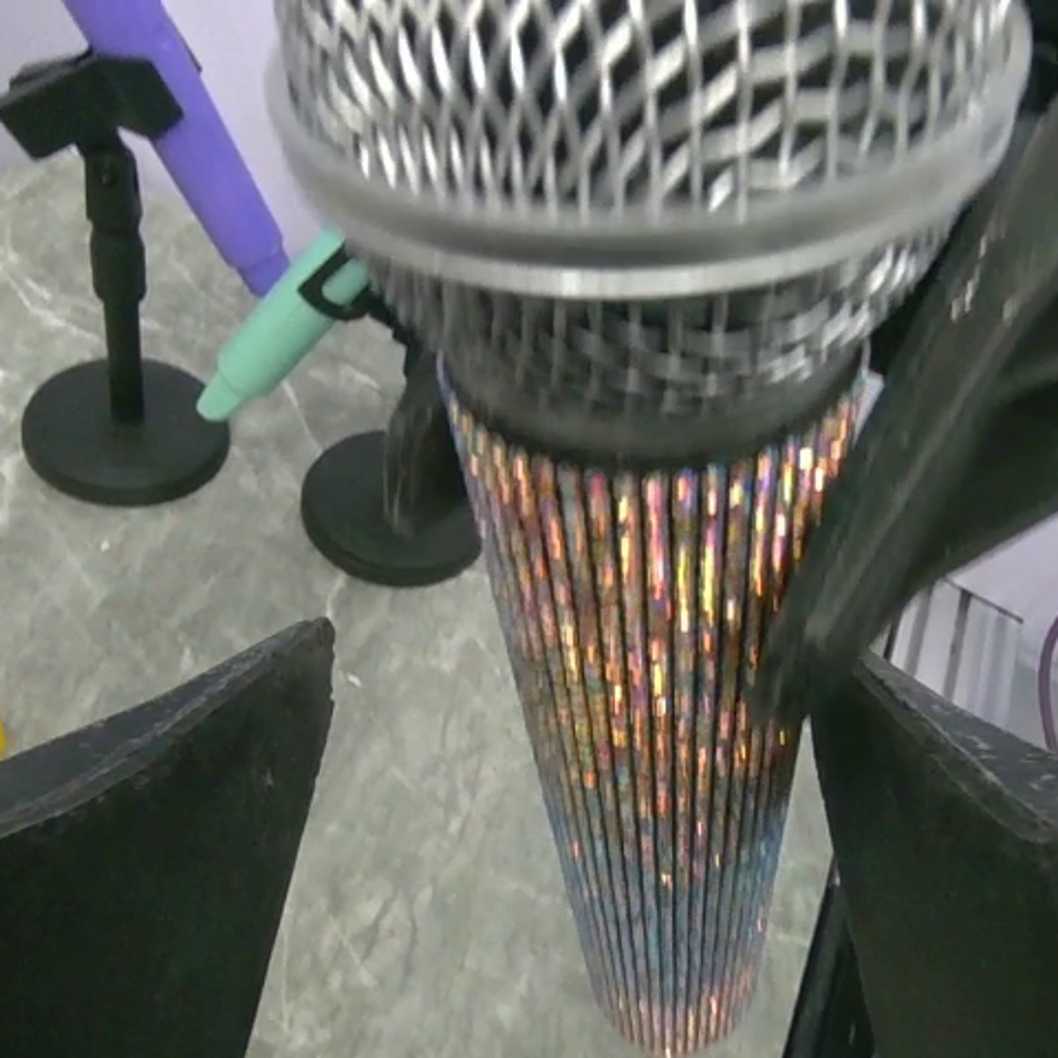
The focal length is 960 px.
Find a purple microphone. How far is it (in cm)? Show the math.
Location: (217, 177)
Endpoints: (156, 153), (218, 114)
Span in pixels = √((218 - 156)² + (153 - 114)²) = 73 px
Real span ≈ 3.1 cm
Distance = focal length × real span / span in pixels = 960 × 3.1 / 73 = 40.8 cm
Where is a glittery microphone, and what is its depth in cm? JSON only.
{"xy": [640, 188], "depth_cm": 5.8}
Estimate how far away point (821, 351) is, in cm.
7.3
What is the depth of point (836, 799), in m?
0.130
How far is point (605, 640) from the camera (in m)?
0.094
